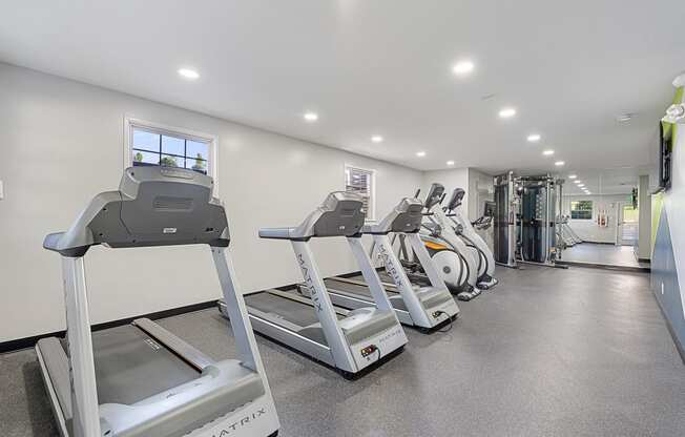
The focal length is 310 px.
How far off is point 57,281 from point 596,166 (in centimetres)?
972

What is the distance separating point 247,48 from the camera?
2.38 metres

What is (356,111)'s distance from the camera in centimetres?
380

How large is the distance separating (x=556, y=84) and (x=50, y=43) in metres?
4.27

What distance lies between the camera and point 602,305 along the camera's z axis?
4199 millimetres

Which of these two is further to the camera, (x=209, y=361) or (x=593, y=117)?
(x=593, y=117)

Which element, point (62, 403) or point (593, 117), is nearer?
point (62, 403)

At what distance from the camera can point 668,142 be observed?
10.7 ft

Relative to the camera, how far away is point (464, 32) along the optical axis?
2.12 m

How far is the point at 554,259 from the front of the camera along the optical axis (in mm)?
7605

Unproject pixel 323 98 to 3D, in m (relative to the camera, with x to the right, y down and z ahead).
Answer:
(-0.21, -1.32, 3.38)

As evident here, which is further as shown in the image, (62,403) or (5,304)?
(5,304)

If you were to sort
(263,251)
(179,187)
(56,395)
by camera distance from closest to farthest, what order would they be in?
(179,187), (56,395), (263,251)

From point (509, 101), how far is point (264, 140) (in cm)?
322

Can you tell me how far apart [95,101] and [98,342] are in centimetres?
231

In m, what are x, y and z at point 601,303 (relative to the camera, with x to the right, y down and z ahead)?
(3.62, 1.18, 4.31)

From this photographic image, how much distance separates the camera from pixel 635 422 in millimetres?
1785

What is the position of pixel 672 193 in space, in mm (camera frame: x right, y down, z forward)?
(3381, -253, 3152)

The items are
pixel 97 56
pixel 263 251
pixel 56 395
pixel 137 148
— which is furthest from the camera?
pixel 263 251

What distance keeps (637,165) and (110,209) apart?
926cm

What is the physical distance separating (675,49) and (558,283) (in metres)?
4.37

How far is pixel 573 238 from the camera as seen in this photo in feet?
27.6

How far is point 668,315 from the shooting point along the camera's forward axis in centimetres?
338
